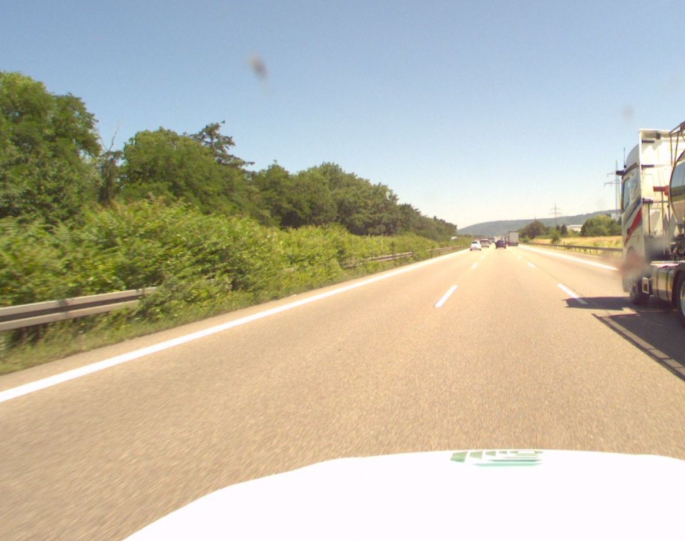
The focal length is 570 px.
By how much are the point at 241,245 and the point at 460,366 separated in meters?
9.05

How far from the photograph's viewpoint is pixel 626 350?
7.13m

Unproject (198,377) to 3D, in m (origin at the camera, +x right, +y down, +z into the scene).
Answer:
(-1.53, 1.19, 7.30)

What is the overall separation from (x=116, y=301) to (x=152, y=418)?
5165 mm

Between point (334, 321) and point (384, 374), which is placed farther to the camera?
point (334, 321)

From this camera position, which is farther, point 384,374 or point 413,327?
point 413,327

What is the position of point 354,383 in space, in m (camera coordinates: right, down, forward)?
(0.20, 1.21, 6.48)

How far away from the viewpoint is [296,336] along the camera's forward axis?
998 centimetres

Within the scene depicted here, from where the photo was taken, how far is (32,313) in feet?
30.6

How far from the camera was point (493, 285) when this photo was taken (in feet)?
61.6

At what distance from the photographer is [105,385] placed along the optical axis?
732 cm

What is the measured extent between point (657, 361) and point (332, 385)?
12.7 ft

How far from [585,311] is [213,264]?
28.8 feet

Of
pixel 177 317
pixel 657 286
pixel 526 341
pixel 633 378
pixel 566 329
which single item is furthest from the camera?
pixel 177 317

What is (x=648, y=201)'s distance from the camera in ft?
34.1

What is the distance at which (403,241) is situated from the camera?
42.6 m

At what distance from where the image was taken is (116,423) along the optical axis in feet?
18.6

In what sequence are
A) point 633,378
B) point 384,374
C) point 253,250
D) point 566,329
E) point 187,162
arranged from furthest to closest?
1. point 187,162
2. point 253,250
3. point 566,329
4. point 384,374
5. point 633,378

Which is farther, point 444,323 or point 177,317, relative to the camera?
point 177,317

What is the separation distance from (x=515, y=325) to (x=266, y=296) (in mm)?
7732

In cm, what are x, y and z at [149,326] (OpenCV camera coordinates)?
(-318, 94, 1135)

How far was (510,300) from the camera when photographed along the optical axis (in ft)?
45.6

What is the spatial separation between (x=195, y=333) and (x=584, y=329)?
21.9 ft
